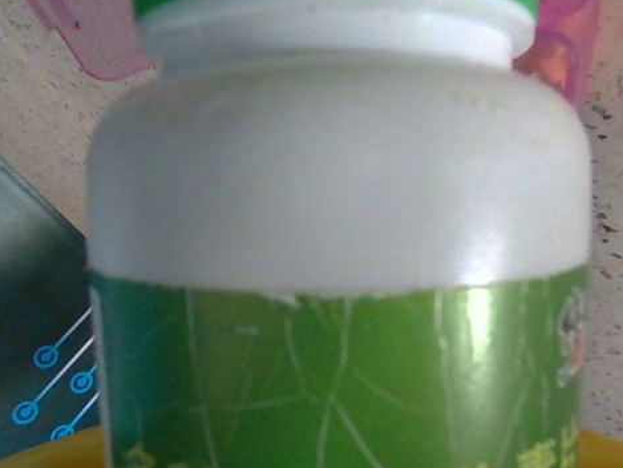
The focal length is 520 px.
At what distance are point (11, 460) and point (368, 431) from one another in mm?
52

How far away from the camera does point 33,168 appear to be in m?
0.34

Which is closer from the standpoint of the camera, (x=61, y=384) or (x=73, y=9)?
(x=73, y=9)

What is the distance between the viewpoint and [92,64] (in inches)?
7.55

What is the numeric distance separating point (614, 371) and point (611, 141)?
0.294 feet

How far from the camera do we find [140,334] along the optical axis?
4.5 cm

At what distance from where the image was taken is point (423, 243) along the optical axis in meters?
0.04

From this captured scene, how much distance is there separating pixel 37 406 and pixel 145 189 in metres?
0.43

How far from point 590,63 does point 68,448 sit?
0.10 m

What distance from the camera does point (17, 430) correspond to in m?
0.40

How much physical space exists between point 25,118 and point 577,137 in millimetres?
295

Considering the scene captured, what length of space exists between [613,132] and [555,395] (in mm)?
68

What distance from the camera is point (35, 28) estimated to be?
196mm

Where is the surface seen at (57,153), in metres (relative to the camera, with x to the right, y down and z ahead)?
(-0.141, -0.045, 0.295)

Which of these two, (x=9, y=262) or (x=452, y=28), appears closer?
(x=452, y=28)

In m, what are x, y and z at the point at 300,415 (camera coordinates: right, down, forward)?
(-0.001, 0.015, 0.042)

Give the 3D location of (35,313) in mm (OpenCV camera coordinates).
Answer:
(-208, 60, 398)

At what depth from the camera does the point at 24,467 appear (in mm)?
66

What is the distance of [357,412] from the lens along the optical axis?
0.04 metres

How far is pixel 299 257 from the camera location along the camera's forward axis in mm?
41

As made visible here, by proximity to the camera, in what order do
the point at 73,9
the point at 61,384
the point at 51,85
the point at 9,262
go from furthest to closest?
the point at 61,384 → the point at 9,262 → the point at 51,85 → the point at 73,9

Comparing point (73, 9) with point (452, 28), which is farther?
point (73, 9)

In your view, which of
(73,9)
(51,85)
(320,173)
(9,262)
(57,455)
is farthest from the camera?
(9,262)
